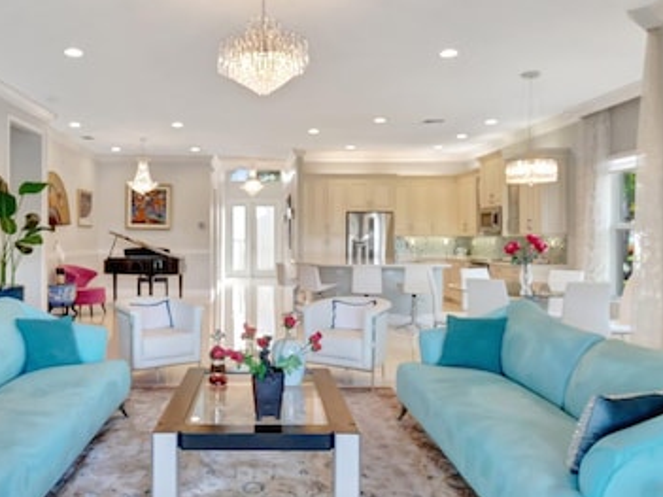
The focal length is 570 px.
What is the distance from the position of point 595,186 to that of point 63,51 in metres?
6.25

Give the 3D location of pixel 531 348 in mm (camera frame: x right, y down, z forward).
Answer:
(1155, 589, 3542)

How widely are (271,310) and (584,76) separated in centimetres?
564

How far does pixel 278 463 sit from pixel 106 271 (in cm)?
768

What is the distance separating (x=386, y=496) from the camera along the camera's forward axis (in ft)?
9.74

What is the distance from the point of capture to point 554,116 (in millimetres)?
7892

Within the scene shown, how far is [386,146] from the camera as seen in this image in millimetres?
10193

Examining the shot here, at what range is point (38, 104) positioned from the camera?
6556 millimetres

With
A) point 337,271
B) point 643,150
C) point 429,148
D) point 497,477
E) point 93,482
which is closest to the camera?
point 497,477

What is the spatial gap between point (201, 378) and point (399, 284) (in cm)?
507

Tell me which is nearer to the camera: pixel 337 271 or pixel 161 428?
pixel 161 428

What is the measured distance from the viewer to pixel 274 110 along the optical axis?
725 cm

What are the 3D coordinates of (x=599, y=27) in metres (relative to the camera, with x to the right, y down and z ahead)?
(2.05, -1.72, 4.72)

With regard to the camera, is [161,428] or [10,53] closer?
[161,428]

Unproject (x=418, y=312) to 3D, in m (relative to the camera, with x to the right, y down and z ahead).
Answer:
(1.09, 0.84, 7.66)

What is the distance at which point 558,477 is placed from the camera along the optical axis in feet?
7.30

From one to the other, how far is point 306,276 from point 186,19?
4.80 meters

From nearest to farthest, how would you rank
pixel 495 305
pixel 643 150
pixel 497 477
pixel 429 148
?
1. pixel 497 477
2. pixel 643 150
3. pixel 495 305
4. pixel 429 148

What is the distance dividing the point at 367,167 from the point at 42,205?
622 centimetres

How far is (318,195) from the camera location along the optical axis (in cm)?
1090

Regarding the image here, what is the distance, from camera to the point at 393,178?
1097 cm

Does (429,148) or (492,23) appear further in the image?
(429,148)

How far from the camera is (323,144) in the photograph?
9.90 meters
